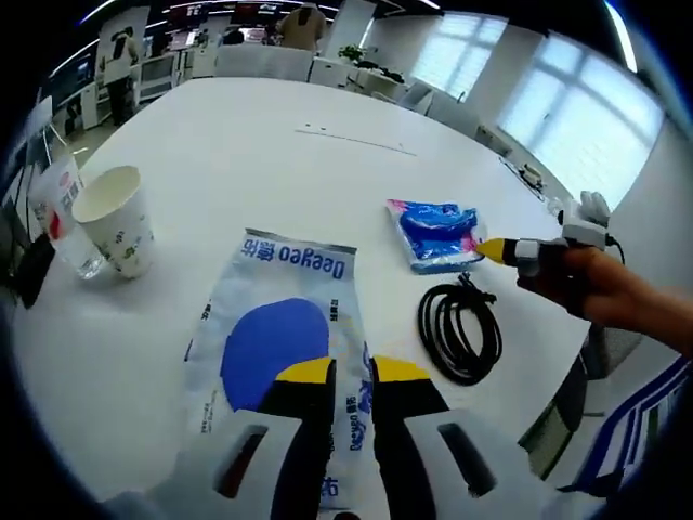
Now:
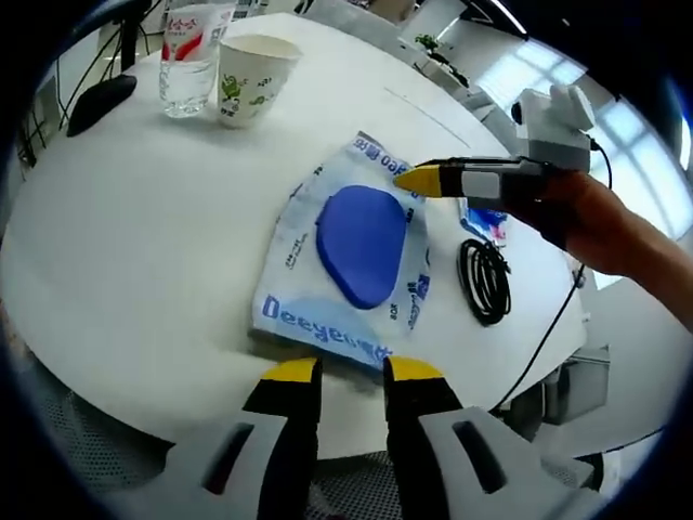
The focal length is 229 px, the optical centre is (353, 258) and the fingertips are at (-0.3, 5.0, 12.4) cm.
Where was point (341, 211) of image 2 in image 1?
[244, 349]
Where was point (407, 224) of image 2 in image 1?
[332, 324]
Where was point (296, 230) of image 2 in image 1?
[201, 392]
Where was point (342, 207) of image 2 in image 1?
[244, 344]
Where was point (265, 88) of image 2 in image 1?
[125, 240]
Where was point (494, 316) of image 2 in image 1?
[480, 370]
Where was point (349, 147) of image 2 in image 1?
[237, 259]
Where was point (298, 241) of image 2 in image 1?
[207, 404]
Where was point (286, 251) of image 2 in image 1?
[199, 420]
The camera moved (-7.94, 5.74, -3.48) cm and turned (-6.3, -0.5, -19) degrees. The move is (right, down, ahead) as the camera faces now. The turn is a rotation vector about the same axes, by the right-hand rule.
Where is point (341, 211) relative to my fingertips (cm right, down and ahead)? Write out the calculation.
In image 1: (244, 349)
Lens distortion: too large to triangulate
Depth by eye ≈ 17.0 cm
Right of the camera = (x − centre x) × depth / focal length = (341 − 353) × 17.0 / 229 = -0.9 cm
Down from the camera = (y − centre y) × depth / focal length = (211 − 258) × 17.0 / 229 = -3.5 cm
From the fingertips = (right, down, depth) − fingertips = (-0.9, -3.5, 17.0) − (-0.3, 5.0, 12.4) = (-0.6, -8.5, 4.6) cm
Between the fingers? no
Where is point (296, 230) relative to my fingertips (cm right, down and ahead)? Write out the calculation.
In image 1: (201, 392)
Lens distortion: too large to triangulate
Depth by eye ≈ 14.8 cm
Right of the camera = (x − centre x) × depth / focal length = (296 − 353) × 14.8 / 229 = -3.7 cm
Down from the camera = (y − centre y) × depth / focal length = (230 − 258) × 14.8 / 229 = -1.8 cm
From the fingertips = (right, down, depth) − fingertips = (-3.7, -1.8, 14.8) − (-0.3, 5.0, 12.4) = (-3.4, -6.8, 2.4) cm
Between the fingers? no
